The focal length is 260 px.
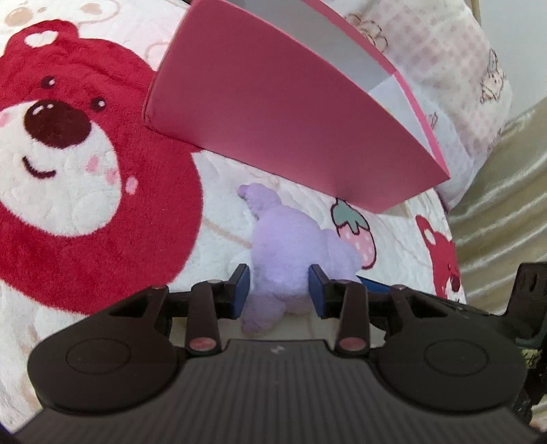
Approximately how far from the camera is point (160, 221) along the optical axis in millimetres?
138

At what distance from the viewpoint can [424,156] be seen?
19.8cm

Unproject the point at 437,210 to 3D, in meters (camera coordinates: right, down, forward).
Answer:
(0.352, 0.001, 0.476)

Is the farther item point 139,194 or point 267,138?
point 267,138

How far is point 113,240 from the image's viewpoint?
115 mm

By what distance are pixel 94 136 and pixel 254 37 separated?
113 mm

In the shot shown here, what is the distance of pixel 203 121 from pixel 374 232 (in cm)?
21.8

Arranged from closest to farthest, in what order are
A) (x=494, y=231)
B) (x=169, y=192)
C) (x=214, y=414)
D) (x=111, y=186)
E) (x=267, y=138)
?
(x=214, y=414), (x=111, y=186), (x=169, y=192), (x=267, y=138), (x=494, y=231)

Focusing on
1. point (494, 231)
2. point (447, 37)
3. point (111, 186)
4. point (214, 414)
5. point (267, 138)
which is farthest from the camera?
point (494, 231)

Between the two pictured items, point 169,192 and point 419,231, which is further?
point 419,231

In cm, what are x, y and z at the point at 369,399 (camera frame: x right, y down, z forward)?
(2.0, 4.0, 4.0)

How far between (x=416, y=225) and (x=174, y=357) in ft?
1.307

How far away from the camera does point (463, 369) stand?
4.0 cm

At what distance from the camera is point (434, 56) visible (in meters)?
0.332

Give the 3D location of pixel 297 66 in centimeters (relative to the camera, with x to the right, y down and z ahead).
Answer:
(1.2, -7.9, 12.4)

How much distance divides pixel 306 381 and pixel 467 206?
0.952 meters

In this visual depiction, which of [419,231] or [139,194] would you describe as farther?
[419,231]

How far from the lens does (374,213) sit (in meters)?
0.302

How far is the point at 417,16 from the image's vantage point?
28.6 cm

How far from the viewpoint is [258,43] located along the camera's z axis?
0.361 ft

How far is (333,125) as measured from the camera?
0.167 meters

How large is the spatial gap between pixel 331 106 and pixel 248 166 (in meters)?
0.086
